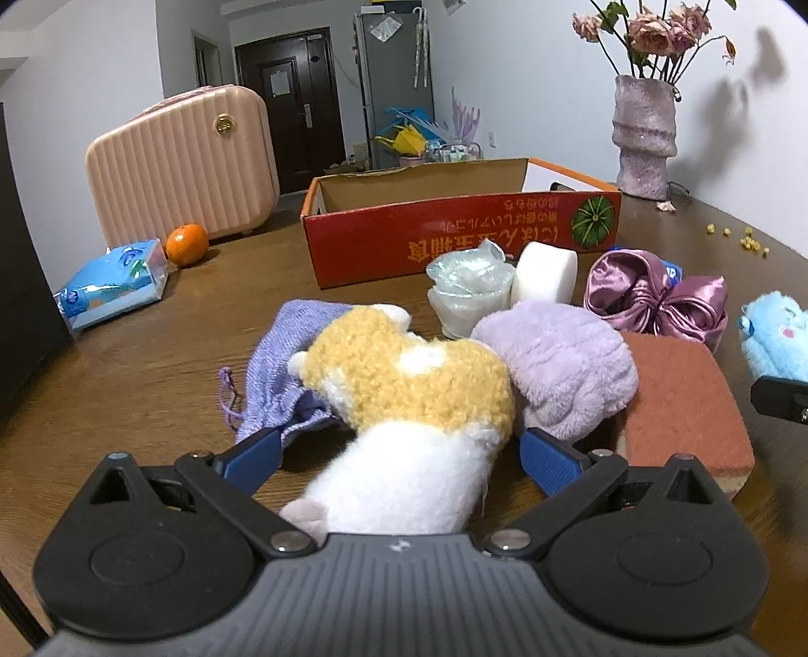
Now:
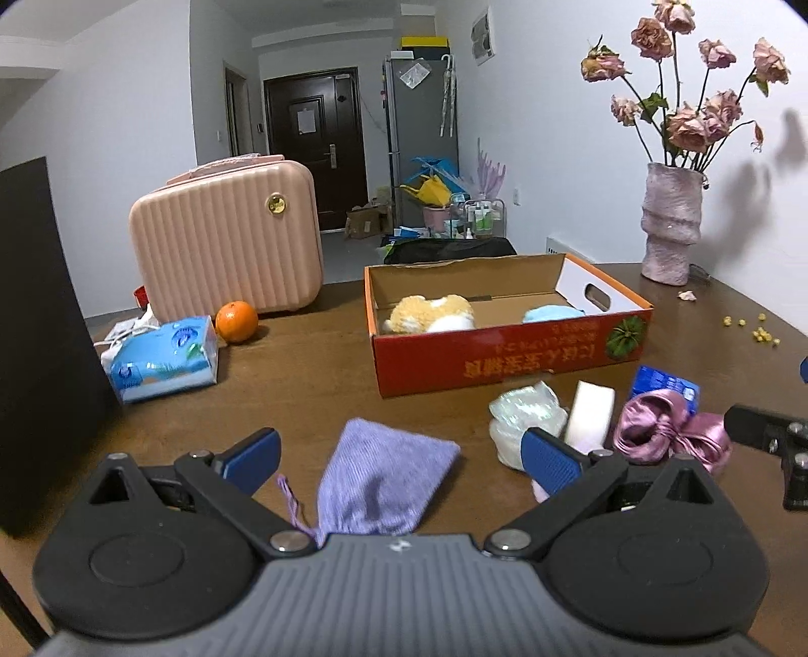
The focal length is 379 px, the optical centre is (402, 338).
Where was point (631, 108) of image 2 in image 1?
[593, 24]
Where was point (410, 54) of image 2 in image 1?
[381, 9]
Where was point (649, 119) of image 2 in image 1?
[611, 29]
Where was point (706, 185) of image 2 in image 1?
[678, 97]
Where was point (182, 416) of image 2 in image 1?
[124, 333]
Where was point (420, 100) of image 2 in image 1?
[393, 53]
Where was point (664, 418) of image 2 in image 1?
[642, 283]
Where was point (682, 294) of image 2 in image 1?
[660, 205]
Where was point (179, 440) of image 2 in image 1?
[118, 353]
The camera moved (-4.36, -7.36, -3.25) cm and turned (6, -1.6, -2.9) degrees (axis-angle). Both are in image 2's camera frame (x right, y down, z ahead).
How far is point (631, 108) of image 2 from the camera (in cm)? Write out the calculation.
Match in image 1: (593, 24)
Lens distortion: too large to triangulate
Depth by eye ≈ 52.7 cm
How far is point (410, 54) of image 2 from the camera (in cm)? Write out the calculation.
Match in image 1: (381, 9)
Lens distortion: too large to triangulate
Depth by eye ≈ 241.4 cm
